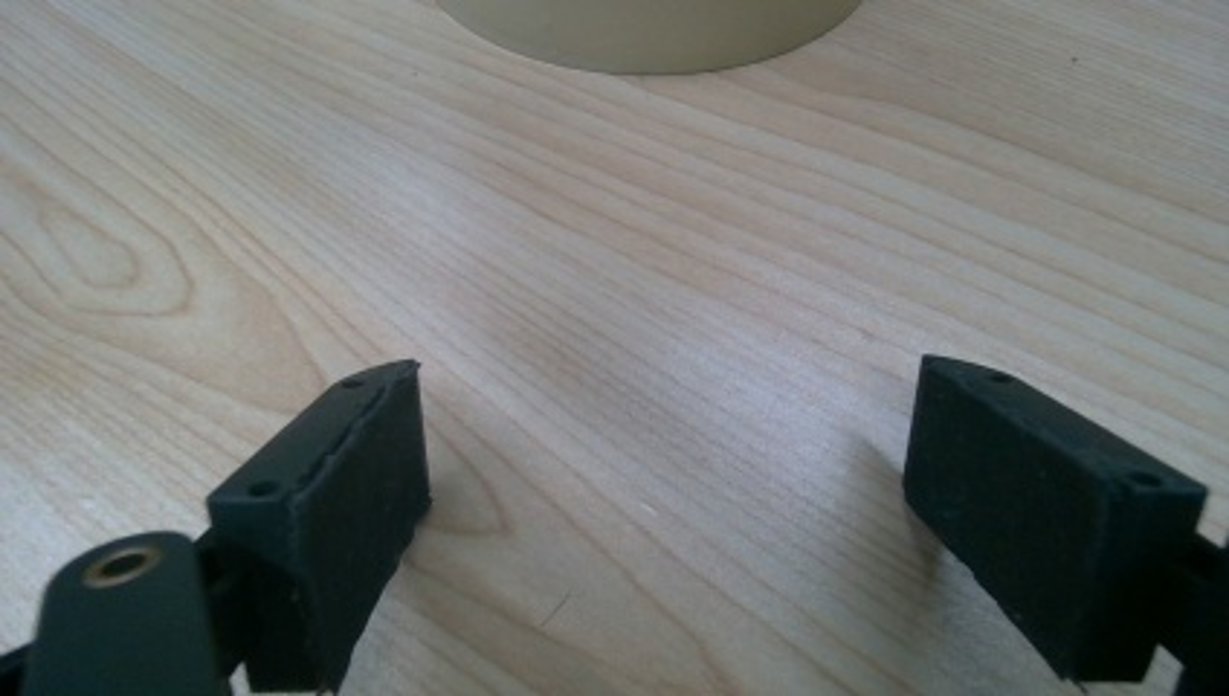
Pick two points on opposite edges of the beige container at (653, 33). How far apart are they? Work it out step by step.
Actual size ≈ 8.5 cm
Opposite edges: (479, 37), (821, 37)
Size in pixels = 821 - 479 = 342 px
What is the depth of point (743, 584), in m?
0.094
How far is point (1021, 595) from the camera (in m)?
0.069
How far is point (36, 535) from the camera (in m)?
0.097
